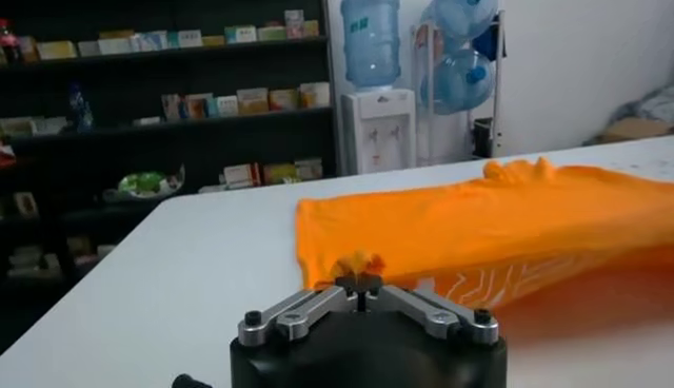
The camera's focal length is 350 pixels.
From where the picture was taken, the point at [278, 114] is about 1.64 meters away.
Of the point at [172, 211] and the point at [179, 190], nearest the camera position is the point at [172, 211].
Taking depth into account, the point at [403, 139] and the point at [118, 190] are 1.40 meters apart.
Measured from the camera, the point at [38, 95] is 1.70 meters away.
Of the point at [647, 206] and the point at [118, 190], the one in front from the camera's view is the point at [647, 206].
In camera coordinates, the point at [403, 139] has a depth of 1.67 meters.
